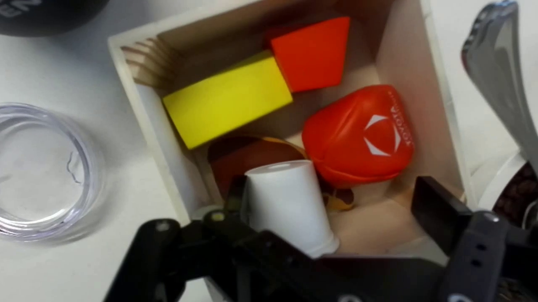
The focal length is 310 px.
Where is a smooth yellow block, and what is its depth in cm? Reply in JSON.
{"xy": [223, 102], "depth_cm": 15.5}
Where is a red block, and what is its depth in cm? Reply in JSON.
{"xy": [309, 49], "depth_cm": 15.0}
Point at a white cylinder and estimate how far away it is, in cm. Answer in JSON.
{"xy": [288, 213], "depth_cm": 14.9}
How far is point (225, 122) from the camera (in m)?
0.16
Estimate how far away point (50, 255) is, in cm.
19.3
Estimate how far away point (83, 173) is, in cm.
18.5
